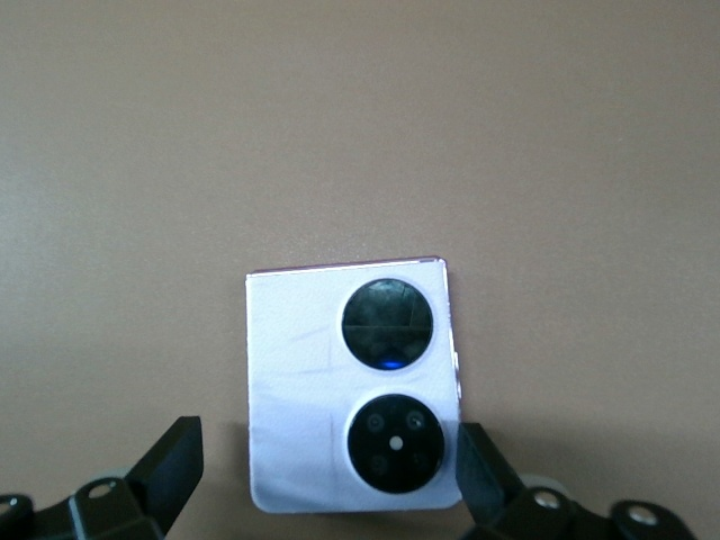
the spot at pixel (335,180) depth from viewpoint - 18.6 centimeters
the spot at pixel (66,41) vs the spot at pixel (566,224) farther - The spot at pixel (66,41)
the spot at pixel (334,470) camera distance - 14.8 centimeters
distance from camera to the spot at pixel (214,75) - 20.4 centimeters
